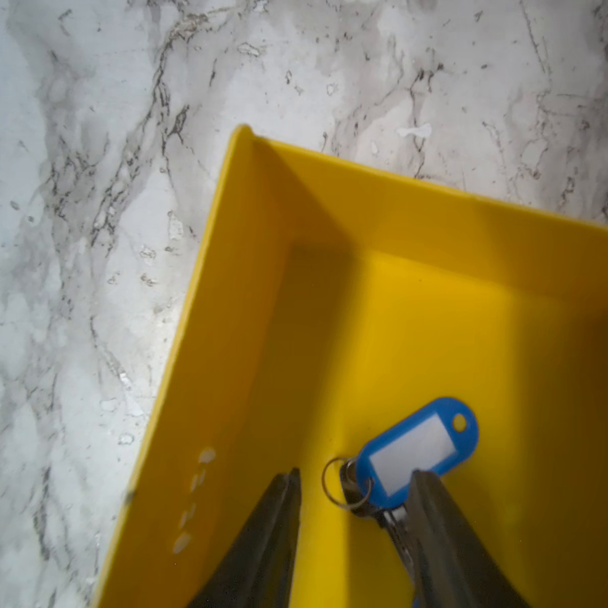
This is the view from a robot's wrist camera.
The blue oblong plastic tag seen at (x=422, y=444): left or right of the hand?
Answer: Right
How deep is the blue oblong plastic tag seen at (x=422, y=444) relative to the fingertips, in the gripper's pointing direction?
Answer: Roughly 0.028 m
